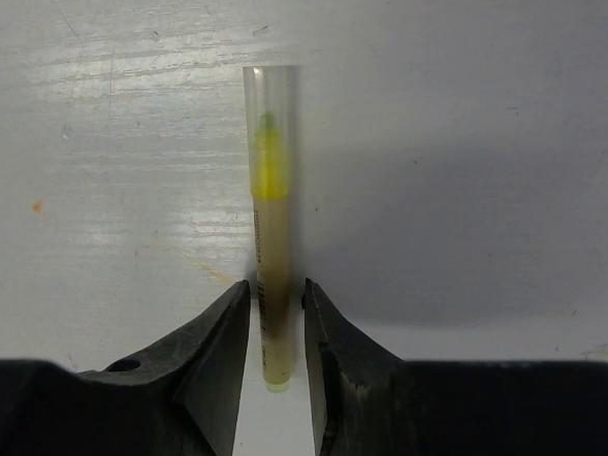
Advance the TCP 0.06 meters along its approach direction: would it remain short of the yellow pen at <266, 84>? No.
